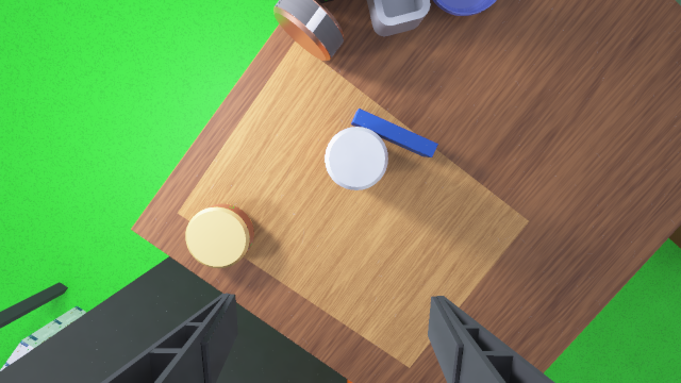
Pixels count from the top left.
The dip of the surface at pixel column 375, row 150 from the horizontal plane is 0°.
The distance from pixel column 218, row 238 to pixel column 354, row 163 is 22.1cm.
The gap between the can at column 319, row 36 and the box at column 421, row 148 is 6.9cm.
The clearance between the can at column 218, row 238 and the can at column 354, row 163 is 13.4cm.
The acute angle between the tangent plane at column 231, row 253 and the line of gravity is 90°.
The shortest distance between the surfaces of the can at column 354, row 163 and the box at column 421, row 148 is 0.7cm.
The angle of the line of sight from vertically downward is 8°.
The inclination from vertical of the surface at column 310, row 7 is 89°.
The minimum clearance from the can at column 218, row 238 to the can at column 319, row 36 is 22.9cm.
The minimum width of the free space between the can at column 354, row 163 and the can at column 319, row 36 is 9.0cm.
